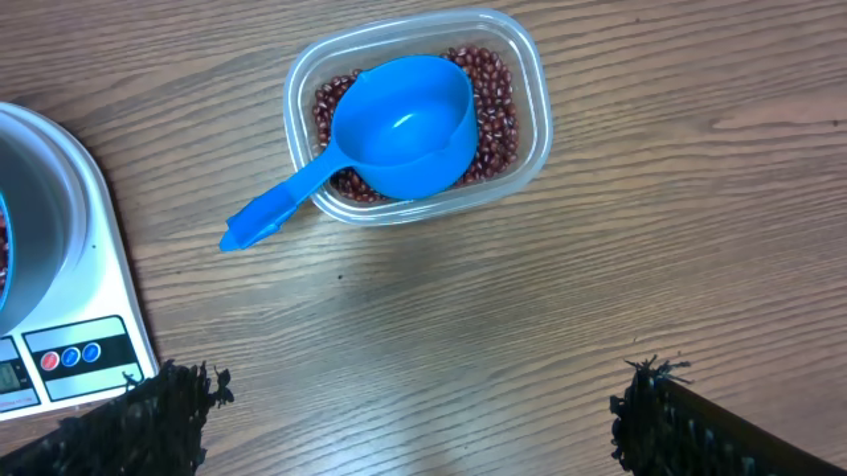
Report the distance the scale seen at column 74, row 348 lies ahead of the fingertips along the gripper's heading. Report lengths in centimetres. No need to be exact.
about 17cm
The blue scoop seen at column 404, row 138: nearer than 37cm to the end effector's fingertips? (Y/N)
Y
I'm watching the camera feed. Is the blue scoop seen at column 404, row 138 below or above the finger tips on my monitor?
above
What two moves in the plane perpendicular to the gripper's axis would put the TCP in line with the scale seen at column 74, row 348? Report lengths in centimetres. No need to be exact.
left 25cm, down 13cm
